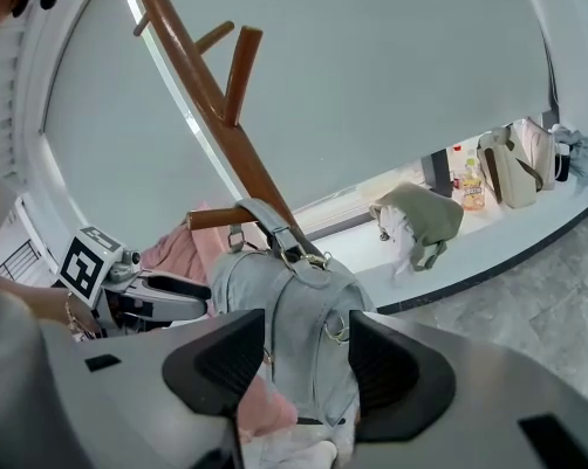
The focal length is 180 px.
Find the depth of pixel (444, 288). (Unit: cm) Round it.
~62 cm
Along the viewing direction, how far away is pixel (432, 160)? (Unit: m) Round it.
~0.55 m
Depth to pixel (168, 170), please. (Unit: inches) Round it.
~28 in
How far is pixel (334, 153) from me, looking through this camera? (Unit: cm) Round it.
~59 cm
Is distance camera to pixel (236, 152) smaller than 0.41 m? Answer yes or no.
yes
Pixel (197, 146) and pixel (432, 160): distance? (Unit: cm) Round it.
~96 cm
